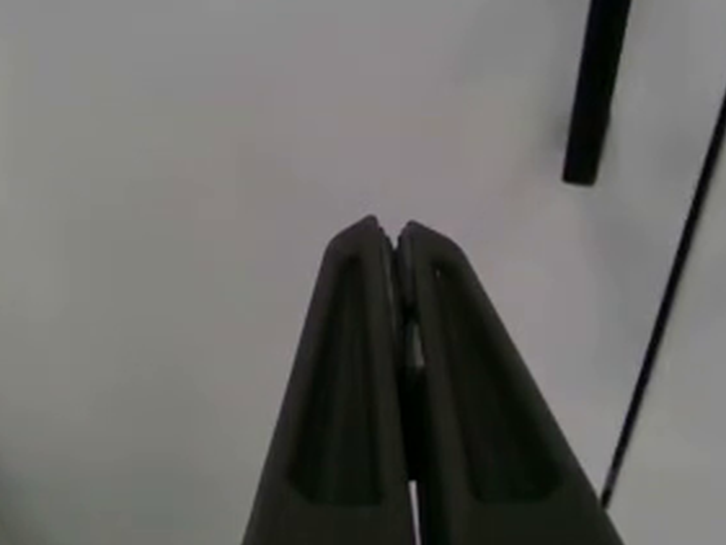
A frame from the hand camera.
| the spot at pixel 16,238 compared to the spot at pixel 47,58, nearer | The spot at pixel 47,58 |
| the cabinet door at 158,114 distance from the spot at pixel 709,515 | 0.267 m |
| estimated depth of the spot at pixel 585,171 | 0.250 m |
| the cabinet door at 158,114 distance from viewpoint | 0.318 m |
